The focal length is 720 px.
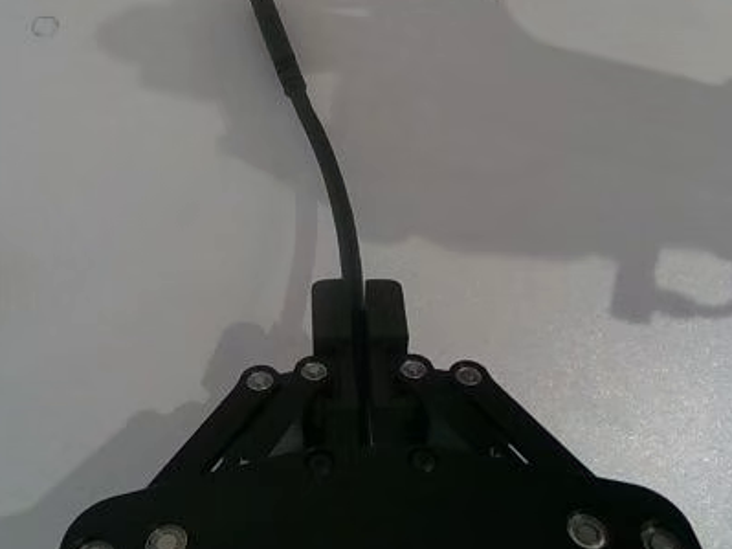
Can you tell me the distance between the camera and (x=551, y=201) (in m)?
0.214

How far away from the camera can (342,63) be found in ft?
0.709

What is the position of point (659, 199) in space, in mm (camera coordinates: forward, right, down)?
(222, 89, -23)

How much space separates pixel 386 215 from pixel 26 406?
0.338 ft

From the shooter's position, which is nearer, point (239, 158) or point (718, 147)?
point (239, 158)

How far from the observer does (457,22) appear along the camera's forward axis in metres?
0.230

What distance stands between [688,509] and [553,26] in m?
0.150

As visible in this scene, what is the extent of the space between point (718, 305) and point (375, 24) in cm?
13.2

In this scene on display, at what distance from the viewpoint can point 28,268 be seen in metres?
0.174

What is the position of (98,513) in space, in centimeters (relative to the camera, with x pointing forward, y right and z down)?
(11.4, -4.2, 3.7)

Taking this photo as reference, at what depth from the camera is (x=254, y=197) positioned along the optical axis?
0.640 ft

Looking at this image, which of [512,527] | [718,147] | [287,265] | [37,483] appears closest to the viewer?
[512,527]

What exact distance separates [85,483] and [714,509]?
158 millimetres

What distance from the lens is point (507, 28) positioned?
23.3 cm

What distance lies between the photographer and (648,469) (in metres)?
0.194

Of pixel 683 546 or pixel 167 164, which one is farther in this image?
pixel 167 164

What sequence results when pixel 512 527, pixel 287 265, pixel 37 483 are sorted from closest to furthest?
pixel 512 527 < pixel 37 483 < pixel 287 265

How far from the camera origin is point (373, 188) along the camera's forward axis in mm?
203

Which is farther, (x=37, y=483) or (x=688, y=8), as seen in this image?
(x=688, y=8)

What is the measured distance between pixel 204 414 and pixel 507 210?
0.102 meters

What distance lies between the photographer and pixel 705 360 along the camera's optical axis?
208mm

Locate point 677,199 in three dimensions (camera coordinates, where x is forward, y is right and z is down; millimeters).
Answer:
(223, 95, -23)

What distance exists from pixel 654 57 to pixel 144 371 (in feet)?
0.622
